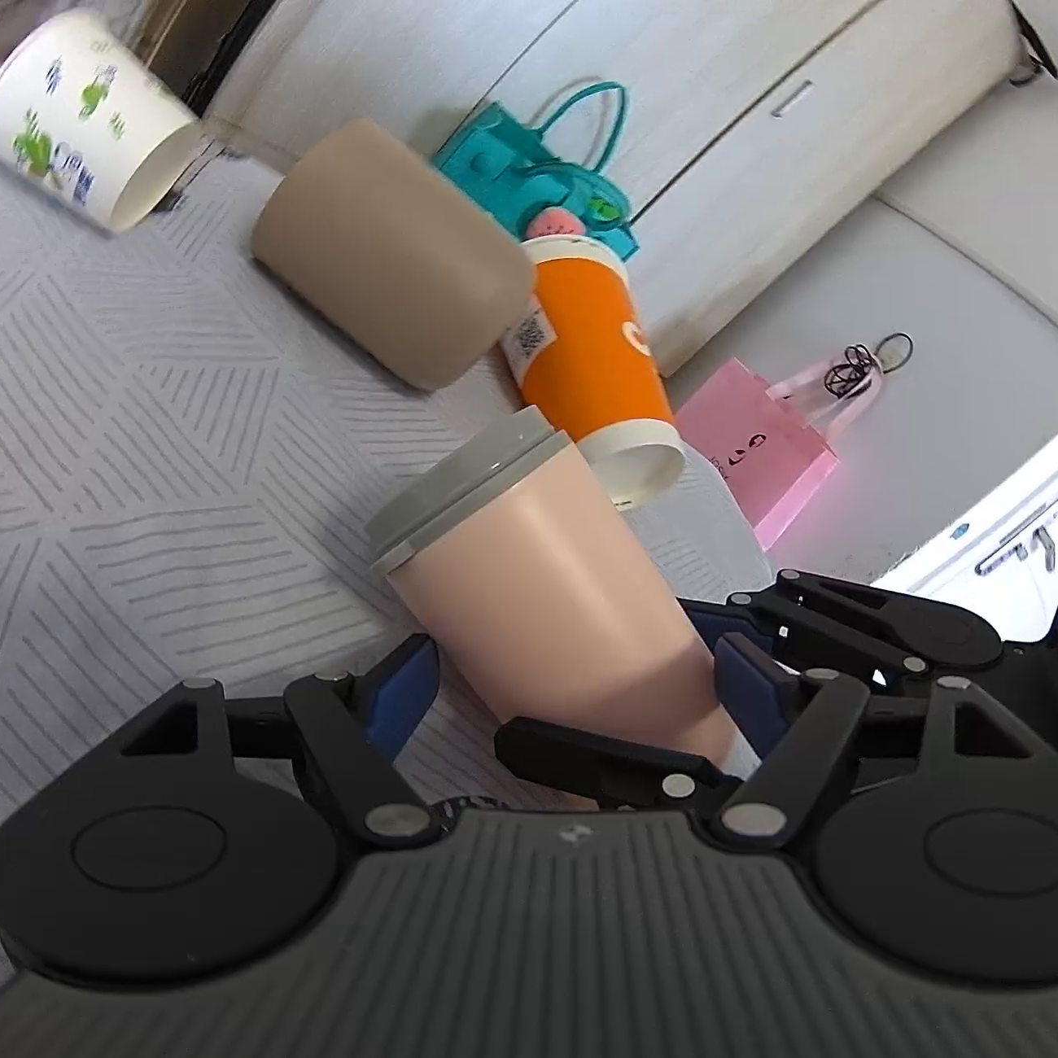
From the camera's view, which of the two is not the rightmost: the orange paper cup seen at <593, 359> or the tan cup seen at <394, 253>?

the tan cup

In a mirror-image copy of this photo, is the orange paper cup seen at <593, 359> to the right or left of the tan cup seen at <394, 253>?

left

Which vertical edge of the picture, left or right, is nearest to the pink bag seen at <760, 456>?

right

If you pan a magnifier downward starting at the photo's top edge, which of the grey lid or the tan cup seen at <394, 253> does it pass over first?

the tan cup

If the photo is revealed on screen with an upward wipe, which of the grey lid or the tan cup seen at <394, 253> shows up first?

the grey lid

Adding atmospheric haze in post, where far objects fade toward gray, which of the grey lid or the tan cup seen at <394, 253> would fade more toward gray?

the tan cup

